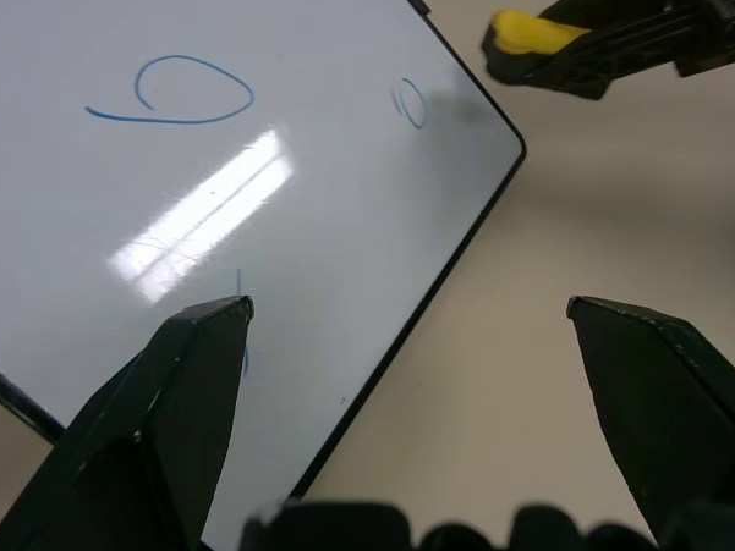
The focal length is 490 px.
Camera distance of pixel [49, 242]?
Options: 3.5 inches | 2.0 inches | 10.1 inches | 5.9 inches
5.9 inches

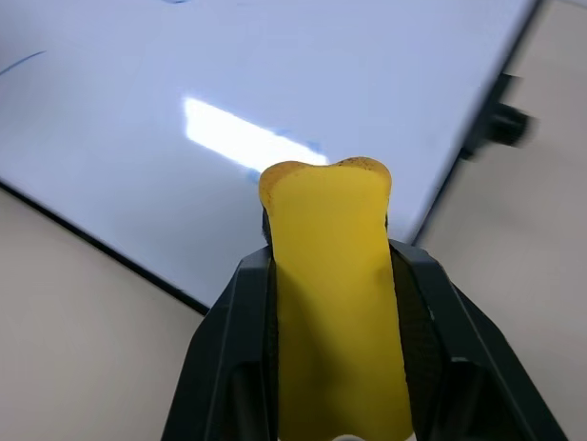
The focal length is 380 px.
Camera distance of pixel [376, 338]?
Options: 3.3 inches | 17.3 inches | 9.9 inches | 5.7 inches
3.3 inches

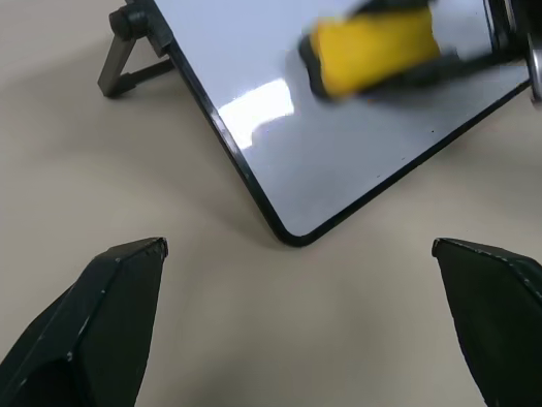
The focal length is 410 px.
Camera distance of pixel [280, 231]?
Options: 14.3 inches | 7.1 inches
7.1 inches

